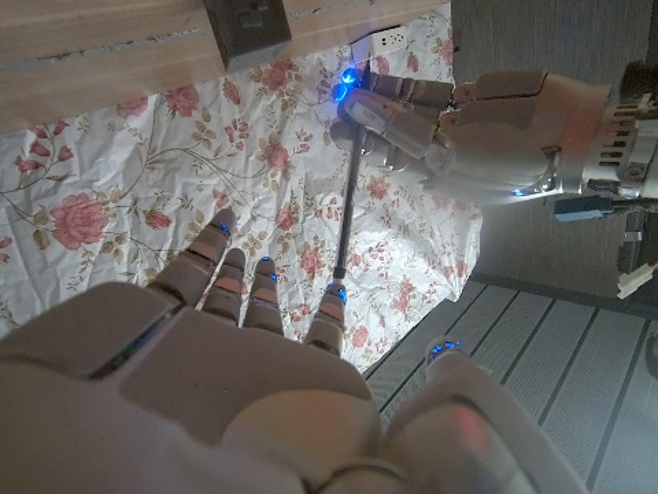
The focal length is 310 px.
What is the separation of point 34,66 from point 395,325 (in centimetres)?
98.2

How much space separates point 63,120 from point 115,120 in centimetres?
7.1

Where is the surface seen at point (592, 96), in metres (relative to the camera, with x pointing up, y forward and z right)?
(0.086, 0.213, 0.163)

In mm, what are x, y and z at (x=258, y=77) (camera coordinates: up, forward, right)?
(324, 638, -150)

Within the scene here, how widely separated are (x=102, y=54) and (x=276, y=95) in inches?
16.27

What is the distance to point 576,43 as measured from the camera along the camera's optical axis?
1.479 m

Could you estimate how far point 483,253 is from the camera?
2331 millimetres

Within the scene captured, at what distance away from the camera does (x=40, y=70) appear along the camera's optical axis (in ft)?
0.856

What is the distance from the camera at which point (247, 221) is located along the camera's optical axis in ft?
2.126

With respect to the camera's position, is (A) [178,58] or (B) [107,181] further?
(B) [107,181]

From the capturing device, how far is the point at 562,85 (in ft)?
0.743

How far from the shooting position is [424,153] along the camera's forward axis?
0.682 feet

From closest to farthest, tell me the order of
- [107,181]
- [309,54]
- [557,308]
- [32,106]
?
[32,106]
[107,181]
[309,54]
[557,308]

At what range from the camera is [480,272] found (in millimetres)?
2425

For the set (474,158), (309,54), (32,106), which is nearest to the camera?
(474,158)

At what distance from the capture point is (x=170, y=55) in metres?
0.359

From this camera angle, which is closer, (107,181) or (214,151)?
(107,181)

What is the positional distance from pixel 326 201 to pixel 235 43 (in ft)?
1.700

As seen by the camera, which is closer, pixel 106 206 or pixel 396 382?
pixel 106 206

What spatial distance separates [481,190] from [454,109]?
80mm

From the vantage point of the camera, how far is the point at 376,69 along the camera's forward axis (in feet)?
2.827

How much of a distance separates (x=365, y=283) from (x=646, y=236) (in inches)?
63.83

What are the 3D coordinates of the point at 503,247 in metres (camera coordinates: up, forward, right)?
(-0.010, 2.203, 1.161)
